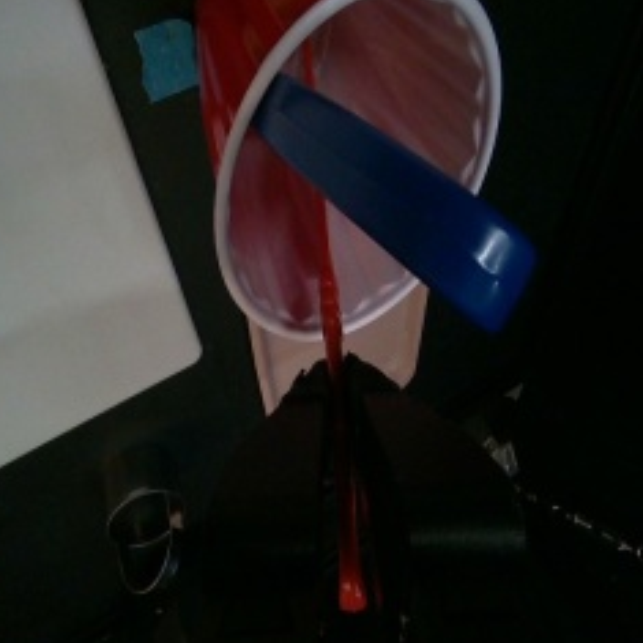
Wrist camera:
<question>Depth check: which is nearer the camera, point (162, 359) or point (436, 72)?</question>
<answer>point (436, 72)</answer>
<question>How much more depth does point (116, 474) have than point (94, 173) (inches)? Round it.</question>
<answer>4 inches</answer>
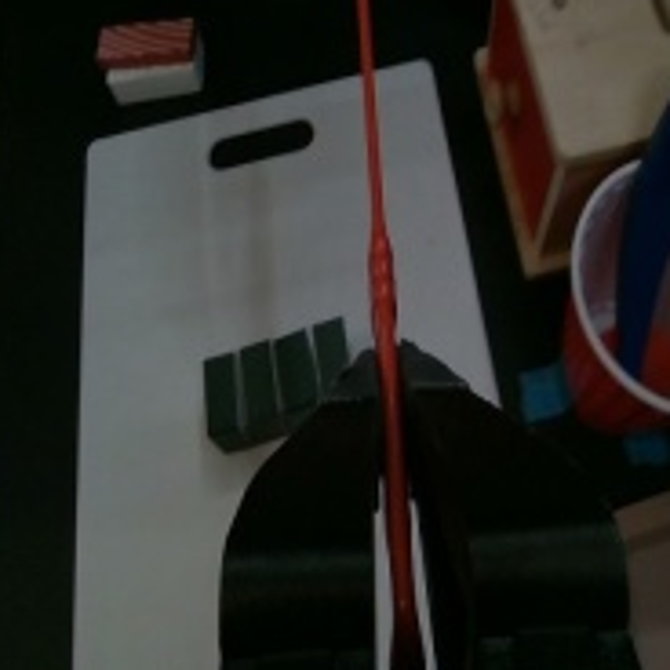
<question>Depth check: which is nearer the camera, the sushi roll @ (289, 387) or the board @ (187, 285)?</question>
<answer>the sushi roll</answer>
